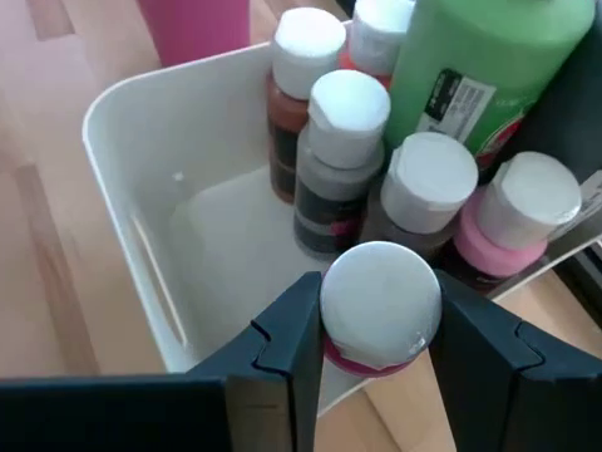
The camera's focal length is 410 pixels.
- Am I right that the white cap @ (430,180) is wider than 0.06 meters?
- No.
